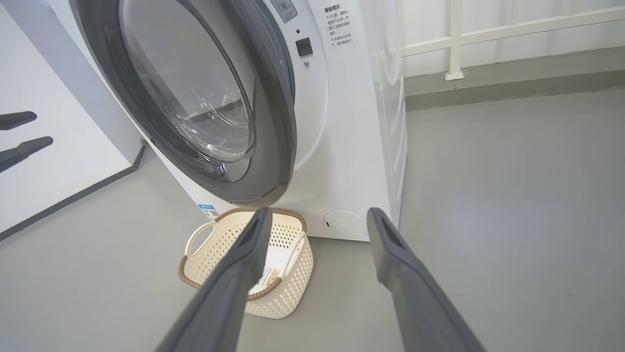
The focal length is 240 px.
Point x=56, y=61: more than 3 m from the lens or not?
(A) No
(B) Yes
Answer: A
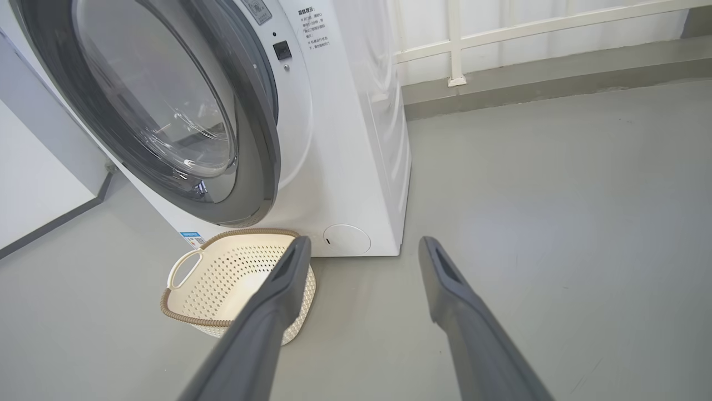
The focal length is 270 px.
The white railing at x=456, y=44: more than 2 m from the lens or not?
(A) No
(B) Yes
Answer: A
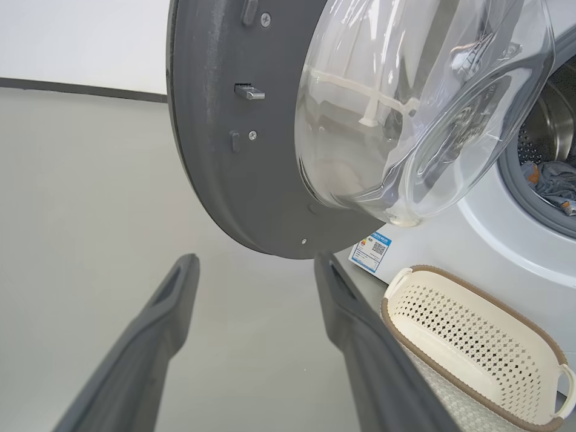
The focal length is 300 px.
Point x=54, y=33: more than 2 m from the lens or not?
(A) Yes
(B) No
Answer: B
